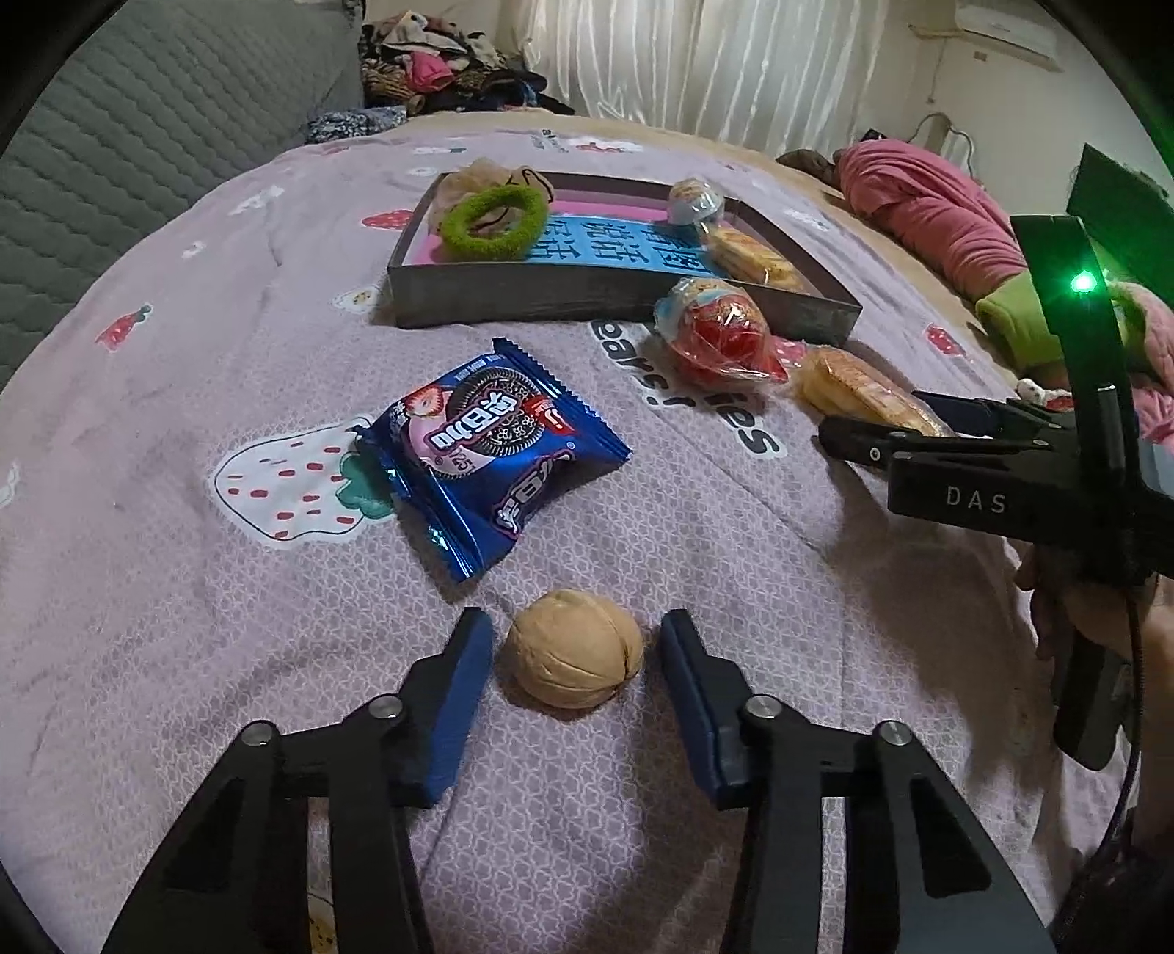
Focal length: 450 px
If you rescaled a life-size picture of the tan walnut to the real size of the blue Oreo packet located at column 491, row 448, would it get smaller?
no
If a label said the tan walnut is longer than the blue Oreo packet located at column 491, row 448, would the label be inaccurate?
yes
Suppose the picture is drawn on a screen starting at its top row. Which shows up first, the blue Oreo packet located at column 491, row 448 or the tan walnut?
the blue Oreo packet
